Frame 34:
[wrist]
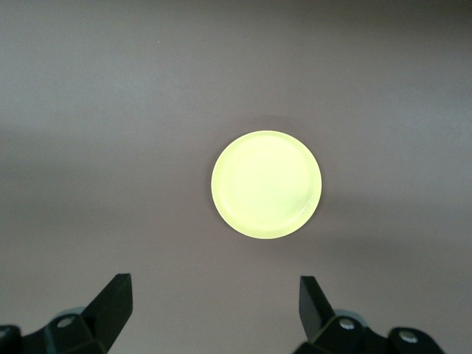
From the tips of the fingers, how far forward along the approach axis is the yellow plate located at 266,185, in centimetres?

33.3 centimetres

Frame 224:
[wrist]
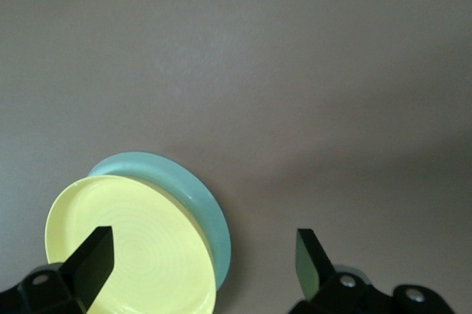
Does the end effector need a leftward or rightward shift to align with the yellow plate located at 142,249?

left

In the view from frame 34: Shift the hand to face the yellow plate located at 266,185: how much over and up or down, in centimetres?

right by 6.3 centimetres, up by 0.9 centimetres

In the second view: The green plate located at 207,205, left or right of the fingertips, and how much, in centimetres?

left by 0.7 centimetres

